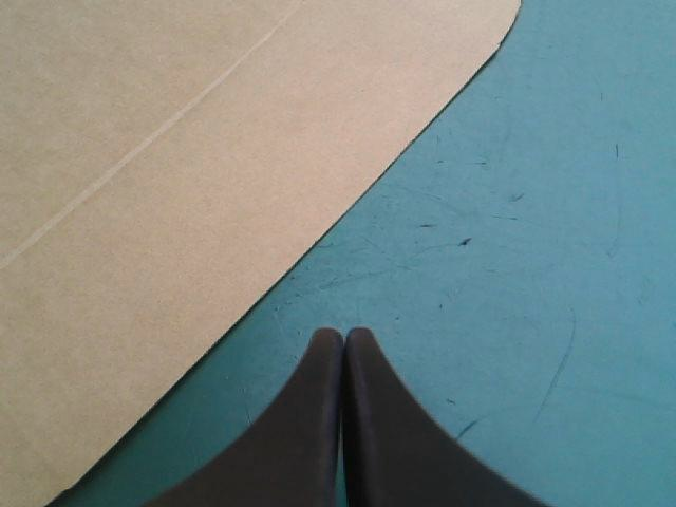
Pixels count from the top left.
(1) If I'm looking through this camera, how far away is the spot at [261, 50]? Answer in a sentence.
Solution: The camera's distance to the spot at [261, 50] comes out to 27.2 cm.
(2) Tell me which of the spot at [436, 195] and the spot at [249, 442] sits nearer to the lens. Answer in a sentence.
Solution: The spot at [436, 195] and the spot at [249, 442] differ in depth, and the closer of them is the spot at [249, 442].
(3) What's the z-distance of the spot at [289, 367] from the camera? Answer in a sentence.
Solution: The estimated depth of the spot at [289, 367] from the camera is 21.1 cm.
